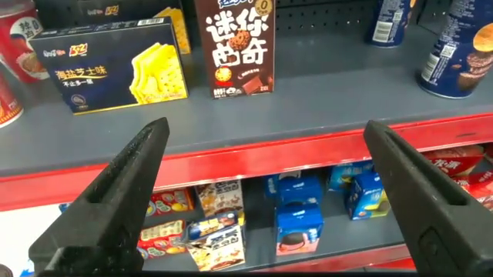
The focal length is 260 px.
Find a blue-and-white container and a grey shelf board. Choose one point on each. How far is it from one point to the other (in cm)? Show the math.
Blue-and-white container: pixel (393, 27), depth ≈ 43.2 cm
Grey shelf board: pixel (347, 84), depth ≈ 37.7 cm
Offset across the image ≈ 14.9 cm
Depth offset = 43.2 - 37.7 = 5.5 cm
Distance = √(offset across the image² + depth offset²) = √(14.9² + 5.5²) = 15.9 cm
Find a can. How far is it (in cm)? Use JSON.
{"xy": [21, 27], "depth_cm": 36.2}
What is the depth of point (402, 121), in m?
0.321
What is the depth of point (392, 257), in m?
0.631
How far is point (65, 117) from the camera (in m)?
0.339
